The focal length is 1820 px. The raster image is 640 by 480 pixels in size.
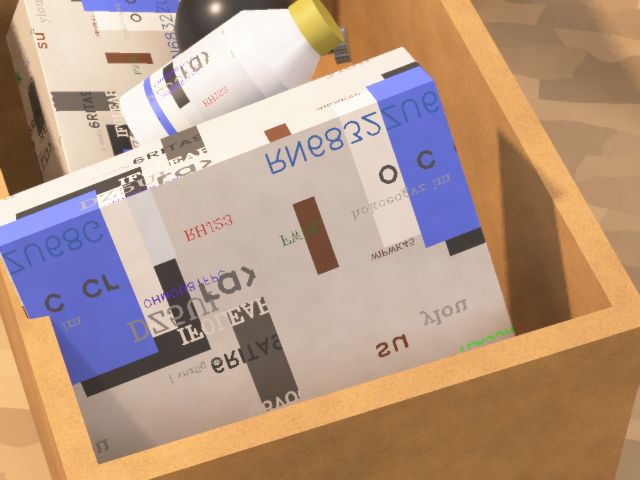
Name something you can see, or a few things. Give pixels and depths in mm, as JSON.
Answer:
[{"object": "bottle", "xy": [232, 69], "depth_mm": 892}]

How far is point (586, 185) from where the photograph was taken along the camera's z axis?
1052mm

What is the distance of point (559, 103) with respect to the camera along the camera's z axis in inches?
42.94

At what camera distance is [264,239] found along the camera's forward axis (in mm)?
796

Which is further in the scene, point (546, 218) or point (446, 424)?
point (546, 218)

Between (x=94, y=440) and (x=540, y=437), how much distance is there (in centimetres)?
20.3

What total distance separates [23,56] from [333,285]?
0.267 meters

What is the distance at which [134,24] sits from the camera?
3.267ft

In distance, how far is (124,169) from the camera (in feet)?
2.660

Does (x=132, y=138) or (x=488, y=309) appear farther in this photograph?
(x=132, y=138)

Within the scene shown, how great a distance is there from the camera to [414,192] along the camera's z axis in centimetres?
80.2

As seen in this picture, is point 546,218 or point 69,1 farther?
point 69,1

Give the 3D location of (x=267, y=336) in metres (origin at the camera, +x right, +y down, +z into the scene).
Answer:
(-0.024, 0.043, 0.813)

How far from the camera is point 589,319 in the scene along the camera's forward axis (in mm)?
789

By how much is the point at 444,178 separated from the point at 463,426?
110 mm

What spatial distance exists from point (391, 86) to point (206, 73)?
13.4cm

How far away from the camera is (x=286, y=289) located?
0.807 m

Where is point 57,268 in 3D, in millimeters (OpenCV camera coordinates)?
(-113, 12, 783)
